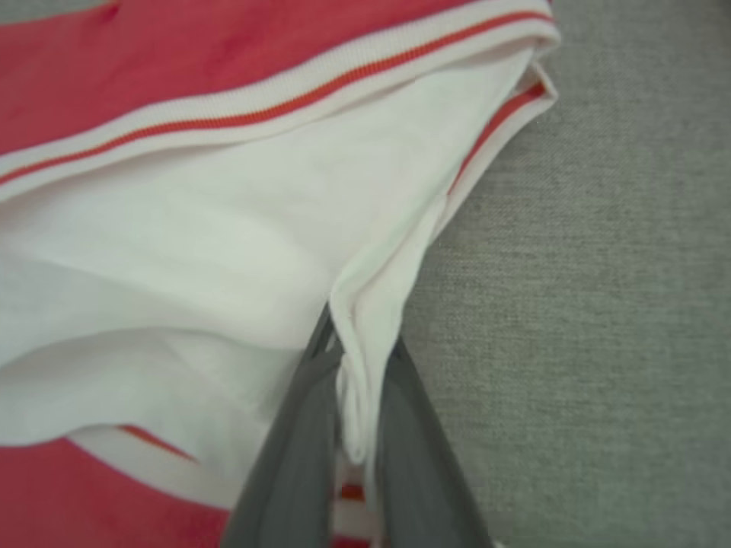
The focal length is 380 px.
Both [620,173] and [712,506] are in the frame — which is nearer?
[712,506]

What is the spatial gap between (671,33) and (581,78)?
0.126ft

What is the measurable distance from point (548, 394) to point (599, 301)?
2.7cm

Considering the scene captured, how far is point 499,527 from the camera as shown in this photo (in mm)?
87

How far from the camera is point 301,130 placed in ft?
0.340

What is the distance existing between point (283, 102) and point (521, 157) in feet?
0.225

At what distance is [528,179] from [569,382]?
0.179 feet

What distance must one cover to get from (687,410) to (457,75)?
0.322 feet

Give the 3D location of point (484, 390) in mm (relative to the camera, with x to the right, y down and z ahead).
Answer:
(29, 28, 94)

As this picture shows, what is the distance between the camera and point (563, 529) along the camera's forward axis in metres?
0.086

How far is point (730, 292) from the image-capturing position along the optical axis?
0.323ft

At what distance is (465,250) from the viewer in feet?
0.336

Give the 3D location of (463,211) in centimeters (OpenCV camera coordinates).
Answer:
(2.7, -1.7, 10.5)

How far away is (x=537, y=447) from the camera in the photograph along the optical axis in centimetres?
9.0

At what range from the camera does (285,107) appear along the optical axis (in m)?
0.104

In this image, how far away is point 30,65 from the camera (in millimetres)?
110

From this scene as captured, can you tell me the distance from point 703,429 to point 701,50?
11.5 cm

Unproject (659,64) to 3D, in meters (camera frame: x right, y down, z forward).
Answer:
(0.091, -0.065, 0.118)

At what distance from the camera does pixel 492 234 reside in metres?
0.103
